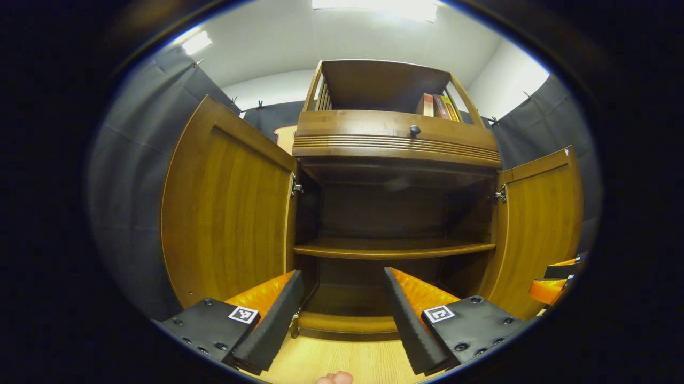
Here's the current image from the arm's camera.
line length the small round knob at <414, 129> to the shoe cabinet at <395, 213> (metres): 0.419
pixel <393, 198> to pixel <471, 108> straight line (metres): 0.523
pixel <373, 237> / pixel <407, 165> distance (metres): 0.403
